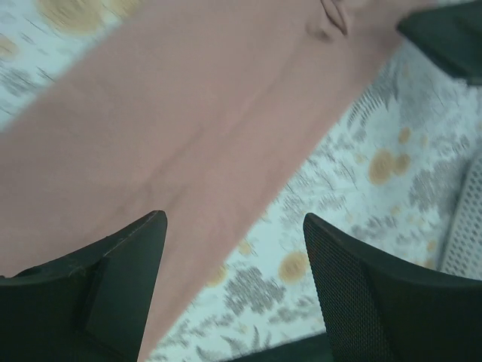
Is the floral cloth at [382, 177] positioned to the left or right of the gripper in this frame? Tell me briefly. From what I can see, right.
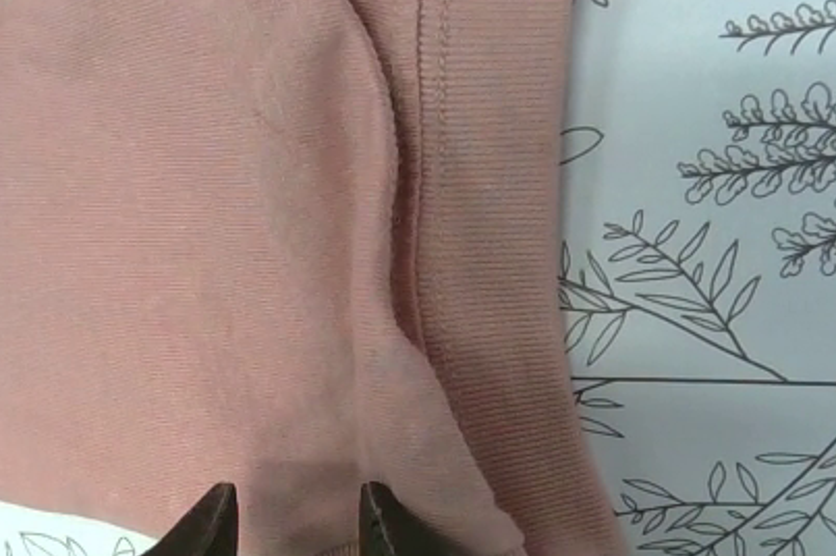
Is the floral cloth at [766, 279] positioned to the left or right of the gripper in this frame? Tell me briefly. From what I can see, right.
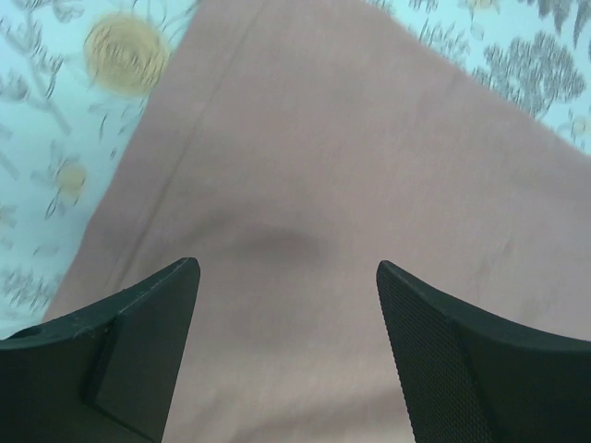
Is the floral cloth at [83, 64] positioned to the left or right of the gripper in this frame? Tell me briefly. From what I can see, left.
